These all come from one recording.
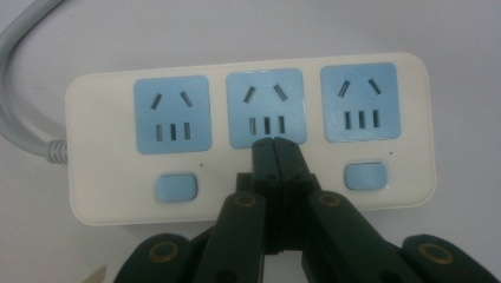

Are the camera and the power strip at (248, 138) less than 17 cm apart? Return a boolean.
true
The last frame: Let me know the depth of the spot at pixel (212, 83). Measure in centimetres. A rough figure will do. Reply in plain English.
I'd say 11 cm.
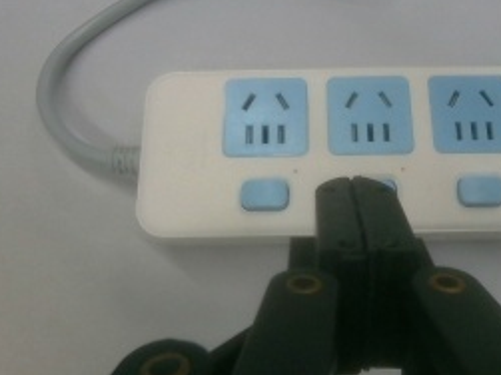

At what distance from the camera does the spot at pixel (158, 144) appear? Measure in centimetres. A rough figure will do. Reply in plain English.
The depth is 18 cm.
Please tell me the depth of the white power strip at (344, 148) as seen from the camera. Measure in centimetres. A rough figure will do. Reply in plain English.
Looks like 17 cm.
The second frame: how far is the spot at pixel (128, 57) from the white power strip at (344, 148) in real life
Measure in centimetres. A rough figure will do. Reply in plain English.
It comes to 12 cm.
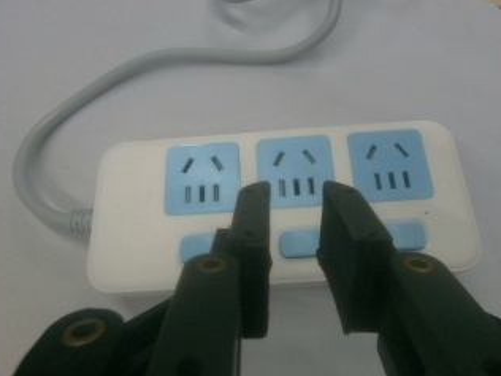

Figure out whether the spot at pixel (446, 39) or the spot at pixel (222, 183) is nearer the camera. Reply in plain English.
Looks like the spot at pixel (222, 183).
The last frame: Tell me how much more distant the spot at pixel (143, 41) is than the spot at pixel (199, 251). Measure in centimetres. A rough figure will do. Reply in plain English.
It's 8 cm deeper.
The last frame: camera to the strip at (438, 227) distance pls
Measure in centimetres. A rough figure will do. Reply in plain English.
14 cm.
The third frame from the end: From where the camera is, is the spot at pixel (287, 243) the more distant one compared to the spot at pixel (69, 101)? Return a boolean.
false
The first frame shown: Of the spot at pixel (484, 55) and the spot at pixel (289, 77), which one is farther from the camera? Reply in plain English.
It would be the spot at pixel (484, 55).
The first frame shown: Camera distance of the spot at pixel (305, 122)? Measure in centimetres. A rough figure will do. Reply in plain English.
That's 11 cm.
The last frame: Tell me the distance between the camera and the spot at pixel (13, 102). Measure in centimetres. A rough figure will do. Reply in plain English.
About 22 cm from the camera.
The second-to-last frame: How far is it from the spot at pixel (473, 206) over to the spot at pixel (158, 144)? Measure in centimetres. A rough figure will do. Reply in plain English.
Estimated: 13 cm.
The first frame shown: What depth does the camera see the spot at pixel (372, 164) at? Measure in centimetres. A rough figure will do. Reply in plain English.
It's roughly 11 cm from the lens.
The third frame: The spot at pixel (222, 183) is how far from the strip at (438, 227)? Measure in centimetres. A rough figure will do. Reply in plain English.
Roughly 9 cm in a straight line.
